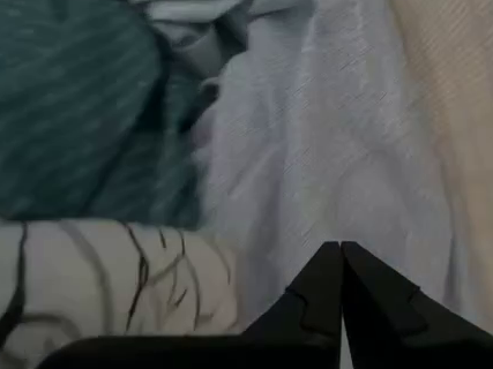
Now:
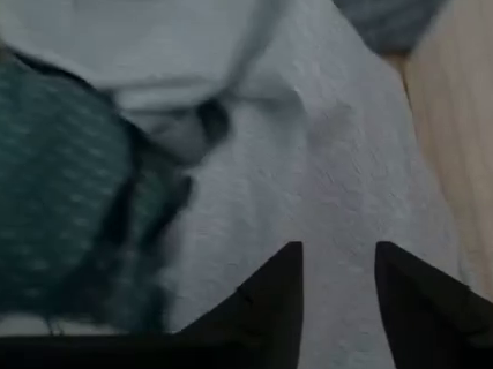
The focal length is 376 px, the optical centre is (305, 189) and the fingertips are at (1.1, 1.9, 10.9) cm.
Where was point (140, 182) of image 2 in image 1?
[170, 84]
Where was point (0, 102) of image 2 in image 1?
[48, 10]
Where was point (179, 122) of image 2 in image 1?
[201, 36]
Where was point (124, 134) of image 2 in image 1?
[155, 43]
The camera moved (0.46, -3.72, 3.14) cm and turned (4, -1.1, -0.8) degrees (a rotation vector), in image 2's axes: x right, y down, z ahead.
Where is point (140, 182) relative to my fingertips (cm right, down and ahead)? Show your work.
Same point in image 1: (170, 84)
Lens distortion: small
With the camera's turn undone = (170, 84) rotated by (-4, 1.1, 0.8) degrees = (182, 111)
Shift in y = 111 - 182 = -71 px
Pixels from centre = 111 - 189 = -78 px
Depth = (focal length × move down - pixels from centre × move ahead) / shift = (376 × (-3.72) - (-78) × 3.14) / (-71) = (-1398.72 - (-244.92)) / (-71) = -1153.8 / (-71) = 16.3 cm
Right of the camera = (x - centre x) × depth / focal length = (140 - 305) × 16.3 / 376 = -7.2 cm
Down from the camera = (y - centre y) × depth / focal length = (182 - 189) × 16.3 / 376 = -0.3 cm
From the fingertips = (right, down, depth) - fingertips = (-7.2, -0.3, 16.3) - (1.1, 1.9, 10.9) = (-8.3, -2.2, 5.4) cm
Between the fingers? no
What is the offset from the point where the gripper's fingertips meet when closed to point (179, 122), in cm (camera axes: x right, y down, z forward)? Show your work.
Same point in image 1: (201, 36)
Lens distortion: small
With the camera's turn undone = (201, 36) rotated by (-4, 1.1, 0.8) degrees = (213, 65)
Shift in y = 65 - 122 = -57 px
Pixels from centre = 65 - 189 = -124 px
Depth = (focal length × move down - pixels from centre × move ahead) / shift = (376 × (-3.72) - (-124) × 3.14) / (-57) = (-1398.72 - (-389.36)) / (-57) = -1009.36 / (-57) = 17.7 cm
Right of the camera = (x - centre x) × depth / focal length = (179 - 305) × 17.7 / 376 = -5.9 cm
Down from the camera = (y - centre y) × depth / focal length = (122 - 189) × 17.7 / 376 = -3.2 cm
From the fingertips = (right, down, depth) - fingertips = (-5.9, -3.2, 17.7) - (1.1, 1.9, 10.9) = (-7.0, -5.1, 6.8) cm
Between the fingers? no
